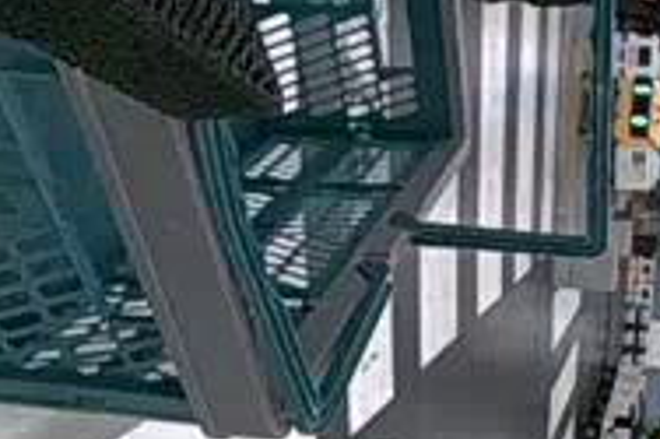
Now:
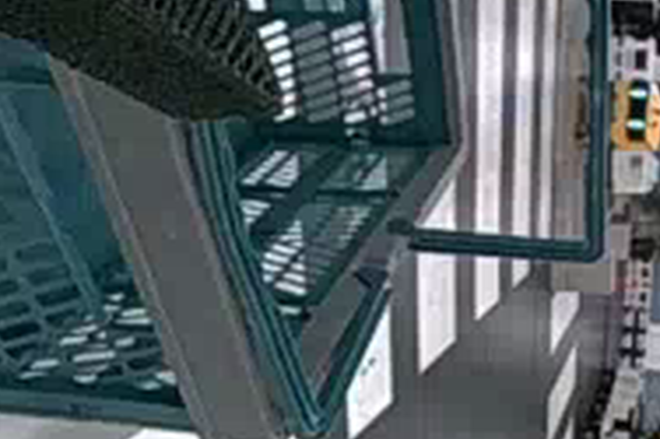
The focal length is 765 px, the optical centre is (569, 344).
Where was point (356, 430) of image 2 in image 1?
[357, 425]
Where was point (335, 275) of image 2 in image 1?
[337, 268]
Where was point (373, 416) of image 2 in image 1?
[374, 411]
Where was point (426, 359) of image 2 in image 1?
[428, 355]
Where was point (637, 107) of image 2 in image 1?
[640, 103]
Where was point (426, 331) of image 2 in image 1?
[428, 327]
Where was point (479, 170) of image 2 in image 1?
[482, 165]
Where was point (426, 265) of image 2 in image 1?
[428, 259]
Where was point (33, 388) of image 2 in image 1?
[36, 378]
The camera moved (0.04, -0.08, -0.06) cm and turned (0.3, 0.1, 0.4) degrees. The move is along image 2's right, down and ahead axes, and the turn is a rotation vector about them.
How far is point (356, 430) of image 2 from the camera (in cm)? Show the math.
Match in image 1: (357, 425)
Lens distortion: small
Corrected for the turn = (357, 425) rotated by (-0.3, -0.1, -0.4) degrees = (356, 431)
Parallax in y = 431 − 430 = 1 px, too small to triangulate
Depth by eye ≈ 266.9 cm
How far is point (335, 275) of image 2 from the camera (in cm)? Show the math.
Match in image 1: (337, 268)
Lens distortion: small
Corrected for the turn = (337, 268) rotated by (-0.3, -0.1, -0.4) degrees = (335, 274)
Parallax in y = 274 − 275 = -1 px, too small to triangulate
Depth by eye ≈ 38.1 cm
